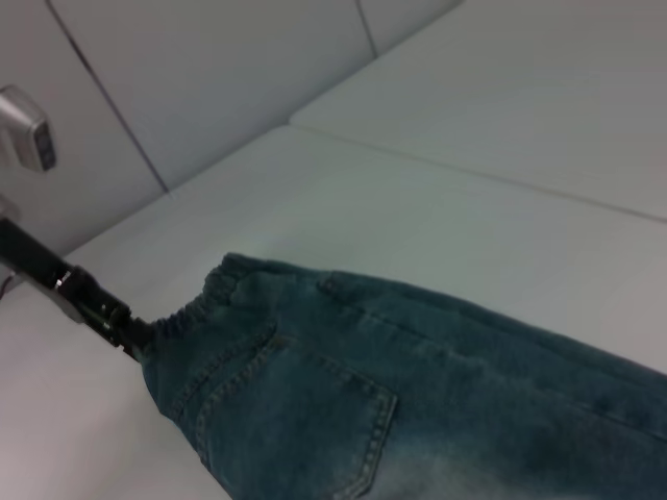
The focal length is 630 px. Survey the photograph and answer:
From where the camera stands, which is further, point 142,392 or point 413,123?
point 413,123

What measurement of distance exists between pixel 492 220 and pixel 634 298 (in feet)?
0.49

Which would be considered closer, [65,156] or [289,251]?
[289,251]

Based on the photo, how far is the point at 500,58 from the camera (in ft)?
2.60

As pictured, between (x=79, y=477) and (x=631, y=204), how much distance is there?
45.5cm

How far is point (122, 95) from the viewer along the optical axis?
30.14 inches

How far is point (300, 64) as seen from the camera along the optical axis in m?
0.89

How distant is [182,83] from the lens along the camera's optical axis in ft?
2.63

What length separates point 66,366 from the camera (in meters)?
0.59

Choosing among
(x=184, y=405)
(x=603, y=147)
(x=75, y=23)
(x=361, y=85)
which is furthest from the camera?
(x=361, y=85)

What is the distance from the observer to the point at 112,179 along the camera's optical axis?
2.636 feet

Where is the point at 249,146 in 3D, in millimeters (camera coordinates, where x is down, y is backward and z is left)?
(-147, -880, 126)

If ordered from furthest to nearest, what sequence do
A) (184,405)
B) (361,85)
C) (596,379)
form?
1. (361,85)
2. (184,405)
3. (596,379)

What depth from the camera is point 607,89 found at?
63.2 cm

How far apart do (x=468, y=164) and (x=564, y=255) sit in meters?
0.18

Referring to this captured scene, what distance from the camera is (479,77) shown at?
2.530ft

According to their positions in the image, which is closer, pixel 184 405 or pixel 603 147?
pixel 184 405

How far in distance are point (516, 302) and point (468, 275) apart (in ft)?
0.17

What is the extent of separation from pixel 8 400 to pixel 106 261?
8.15 inches

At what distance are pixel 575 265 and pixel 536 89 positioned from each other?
0.31 metres

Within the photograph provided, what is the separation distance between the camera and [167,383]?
1.564 ft

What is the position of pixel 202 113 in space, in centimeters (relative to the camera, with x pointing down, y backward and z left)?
(-18.2, -83.3, 18.1)

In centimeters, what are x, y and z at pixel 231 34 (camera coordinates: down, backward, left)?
(-27.7, -81.2, 13.8)
